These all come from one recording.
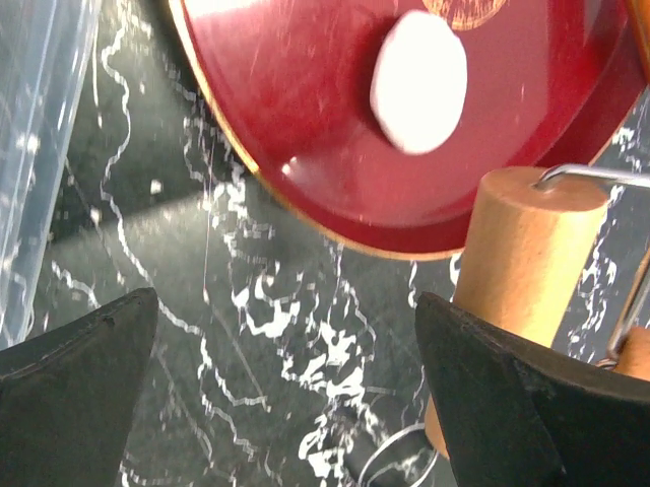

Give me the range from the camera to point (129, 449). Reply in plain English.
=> Along the camera's viewing axis, point (129, 449) is 8.8 inches out.
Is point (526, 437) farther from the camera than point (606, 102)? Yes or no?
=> No.
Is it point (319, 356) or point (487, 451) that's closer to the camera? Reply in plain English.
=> Looking at point (319, 356) and point (487, 451), what sits nearer the lens is point (487, 451).
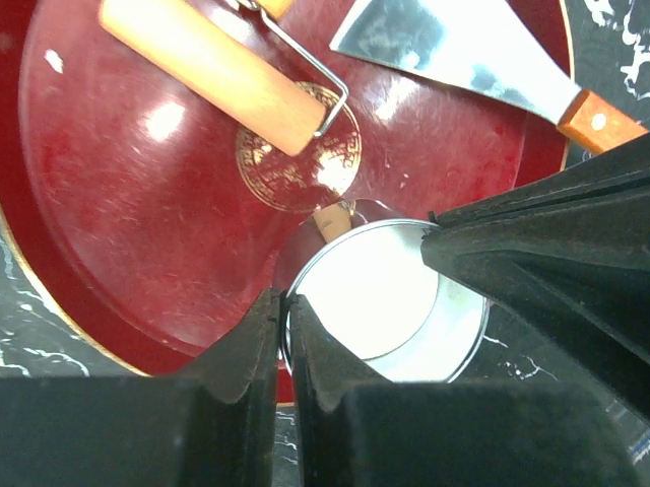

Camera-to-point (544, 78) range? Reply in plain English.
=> The z-distance from the camera to point (544, 78) is 9.4 inches.
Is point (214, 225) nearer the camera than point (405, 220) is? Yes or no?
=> No.
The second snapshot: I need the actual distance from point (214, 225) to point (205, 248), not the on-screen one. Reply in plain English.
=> In the real scene, point (214, 225) and point (205, 248) are separated by 0.6 inches, point to point.
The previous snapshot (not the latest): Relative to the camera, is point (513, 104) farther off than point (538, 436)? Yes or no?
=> Yes.
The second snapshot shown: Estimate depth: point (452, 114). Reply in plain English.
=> The camera is separated from point (452, 114) by 10.2 inches.
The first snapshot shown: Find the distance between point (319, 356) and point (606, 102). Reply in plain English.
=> The straight-line distance between point (319, 356) and point (606, 102) is 9.5 inches.
